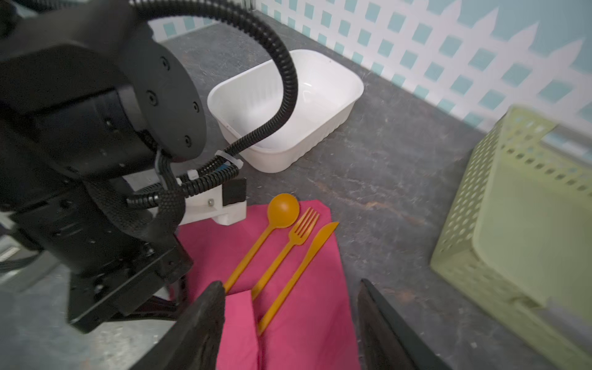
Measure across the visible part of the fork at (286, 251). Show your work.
Actual size: about 12.5 cm
Endpoints: (253, 299), (315, 211)
Size in pixels = sqrt((315 - 253)^2 + (299 - 211)^2) = 108 px
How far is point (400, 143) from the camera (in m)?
0.382
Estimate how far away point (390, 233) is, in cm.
28.7
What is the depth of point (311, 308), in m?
0.228
